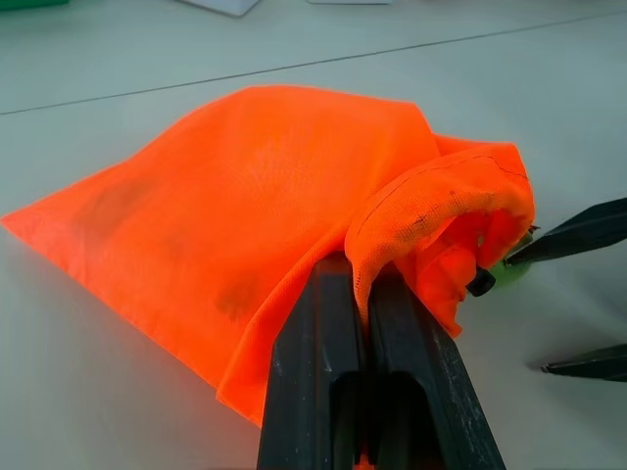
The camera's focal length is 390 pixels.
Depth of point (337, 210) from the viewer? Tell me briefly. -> 11.0 cm, roughly.
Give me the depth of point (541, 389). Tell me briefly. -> Roughly 14.3 cm from the viewpoint.
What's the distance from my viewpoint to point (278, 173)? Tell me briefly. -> Around 12.8 cm.
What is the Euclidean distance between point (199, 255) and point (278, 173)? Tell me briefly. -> approx 3.6 cm
